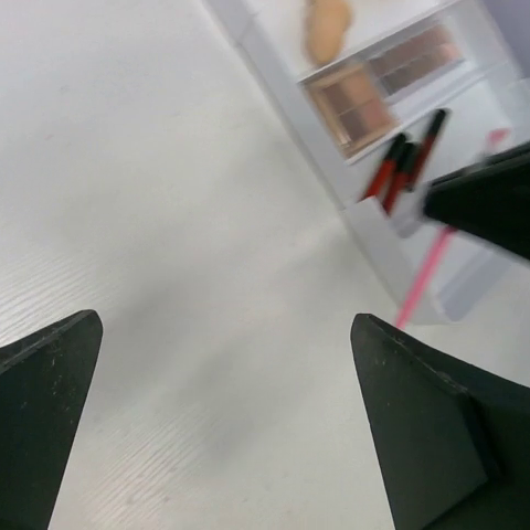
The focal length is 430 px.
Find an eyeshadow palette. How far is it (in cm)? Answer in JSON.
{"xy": [346, 96], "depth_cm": 37.8}
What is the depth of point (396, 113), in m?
0.423
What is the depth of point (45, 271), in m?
0.290
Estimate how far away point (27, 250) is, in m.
0.287
